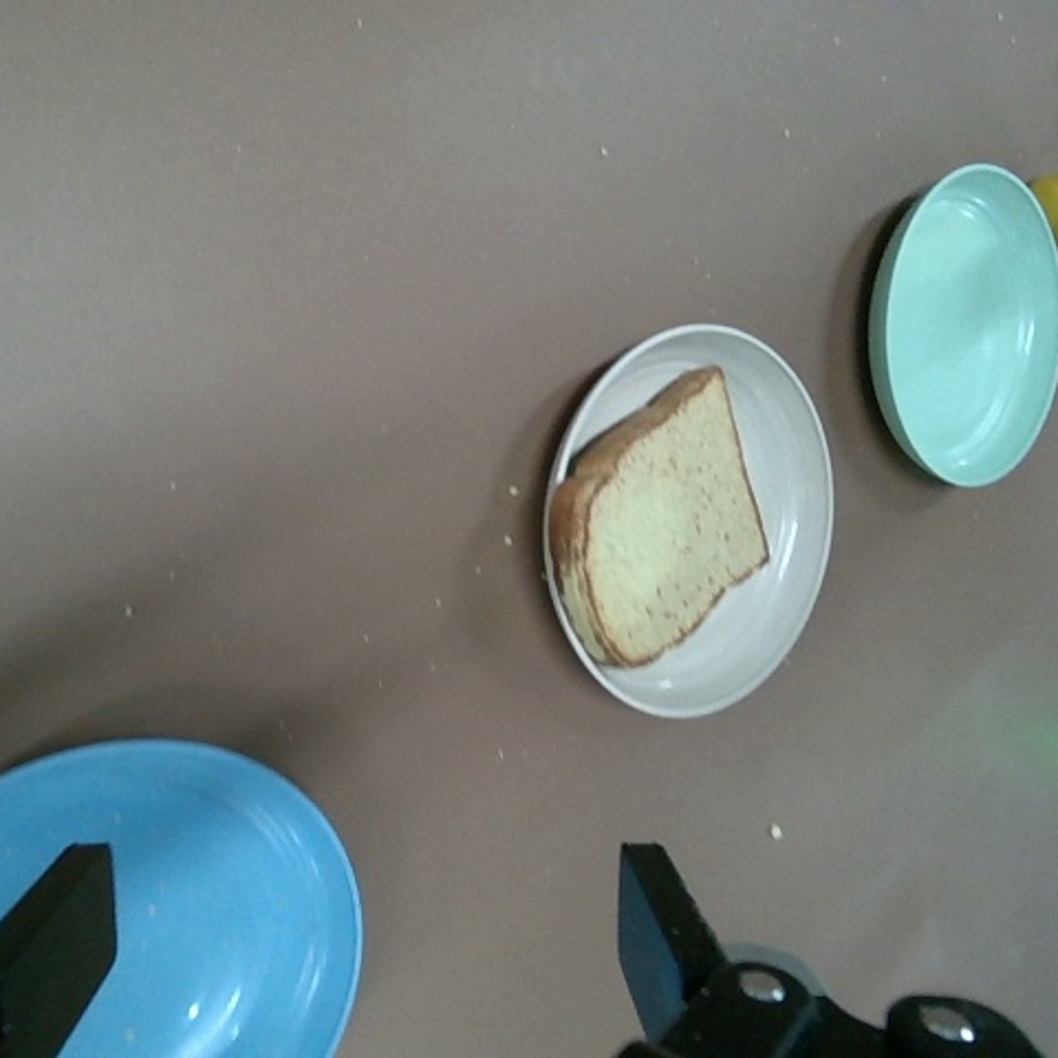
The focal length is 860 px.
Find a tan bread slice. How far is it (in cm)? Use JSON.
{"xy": [653, 516], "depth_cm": 40.8}
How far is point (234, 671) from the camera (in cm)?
34.9
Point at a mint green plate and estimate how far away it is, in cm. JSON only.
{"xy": [968, 296], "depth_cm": 55.9}
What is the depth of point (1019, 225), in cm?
55.7
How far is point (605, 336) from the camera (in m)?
0.427
